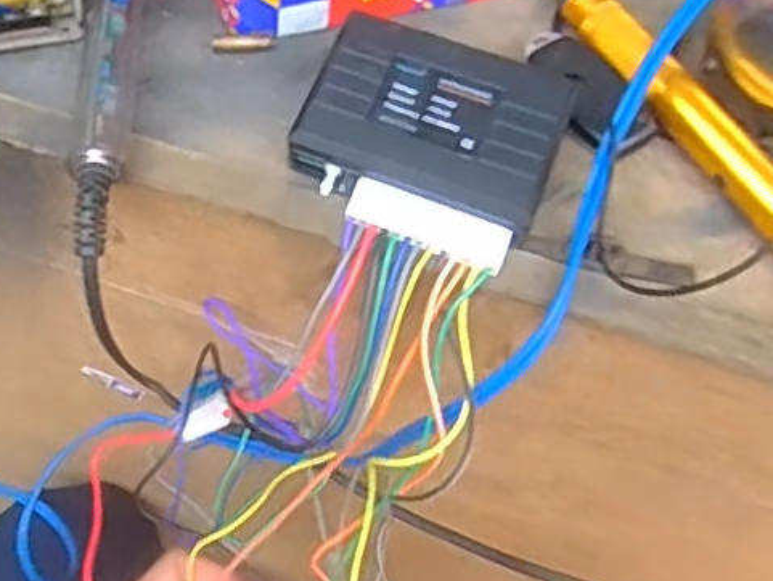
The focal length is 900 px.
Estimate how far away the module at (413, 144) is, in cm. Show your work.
Edge pixels: (310, 88), (547, 182)
True size ≈ 8.9 cm
Size in pixels = √((547 - 310)² + (182 - 88)²) = 255 px
Depth = focal length × true size / size in pixels = 900 × 8.9 / 255 = 31.4 cm
